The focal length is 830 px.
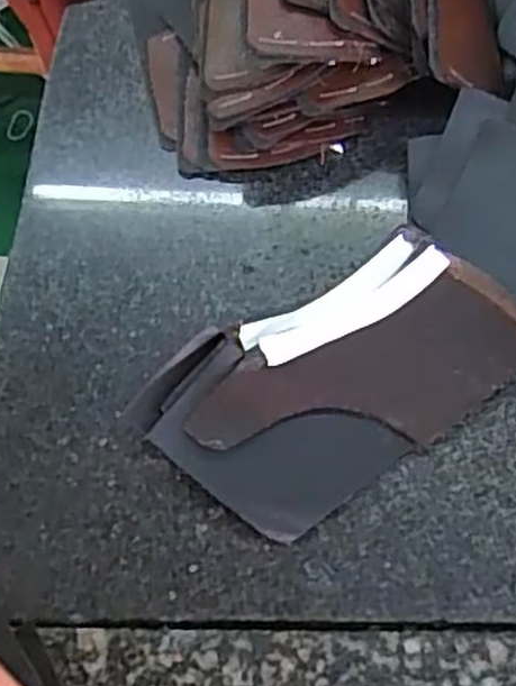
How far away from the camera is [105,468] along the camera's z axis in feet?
1.096

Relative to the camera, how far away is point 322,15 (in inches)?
15.04

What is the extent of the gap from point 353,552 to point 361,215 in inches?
6.23

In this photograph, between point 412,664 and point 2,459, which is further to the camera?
point 2,459

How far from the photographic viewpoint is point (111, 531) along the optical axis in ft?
1.056

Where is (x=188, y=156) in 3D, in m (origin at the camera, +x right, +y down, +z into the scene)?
(-0.035, -0.094, 0.410)

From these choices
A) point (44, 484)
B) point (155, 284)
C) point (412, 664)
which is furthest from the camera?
point (155, 284)

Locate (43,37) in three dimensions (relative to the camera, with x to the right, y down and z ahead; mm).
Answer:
(-172, -246, 653)

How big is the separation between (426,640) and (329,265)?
0.164 m

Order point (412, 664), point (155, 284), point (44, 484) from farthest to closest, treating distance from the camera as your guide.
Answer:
1. point (155, 284)
2. point (44, 484)
3. point (412, 664)

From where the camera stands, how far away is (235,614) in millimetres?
308

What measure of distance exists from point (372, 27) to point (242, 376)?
18.4 centimetres

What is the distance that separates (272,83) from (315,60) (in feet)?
0.078

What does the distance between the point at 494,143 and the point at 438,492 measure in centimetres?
15.9

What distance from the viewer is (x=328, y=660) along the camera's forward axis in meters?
0.299

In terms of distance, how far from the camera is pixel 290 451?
332 millimetres

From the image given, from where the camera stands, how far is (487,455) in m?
0.337

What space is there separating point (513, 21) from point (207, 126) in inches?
6.94

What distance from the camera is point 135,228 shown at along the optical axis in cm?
39.3

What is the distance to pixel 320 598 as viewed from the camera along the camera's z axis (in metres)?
0.311

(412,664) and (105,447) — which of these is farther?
(105,447)

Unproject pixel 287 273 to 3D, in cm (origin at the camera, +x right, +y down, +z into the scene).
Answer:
(1.4, -3.2, 38.0)
